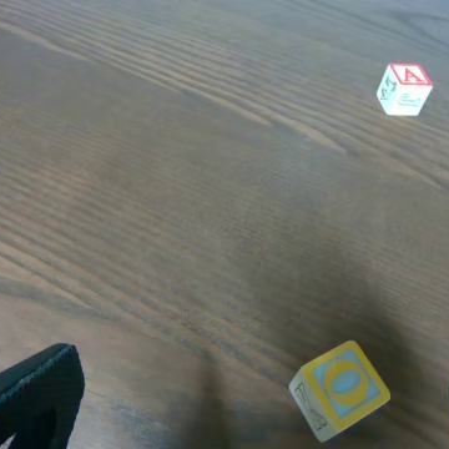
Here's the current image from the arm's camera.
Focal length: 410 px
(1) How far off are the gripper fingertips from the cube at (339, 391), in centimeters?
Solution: ~8.9 centimeters
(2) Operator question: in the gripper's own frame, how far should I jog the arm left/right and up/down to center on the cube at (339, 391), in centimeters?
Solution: right by 3.3 centimeters, down by 6.5 centimeters
